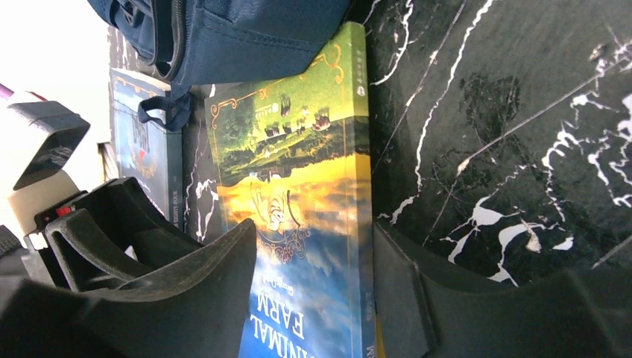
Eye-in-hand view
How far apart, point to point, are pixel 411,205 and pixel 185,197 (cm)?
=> About 26.9 centimeters
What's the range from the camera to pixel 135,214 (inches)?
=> About 9.1 inches
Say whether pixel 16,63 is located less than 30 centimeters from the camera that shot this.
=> No
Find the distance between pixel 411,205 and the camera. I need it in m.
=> About 0.138 meters
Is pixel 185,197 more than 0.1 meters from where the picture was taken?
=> Yes
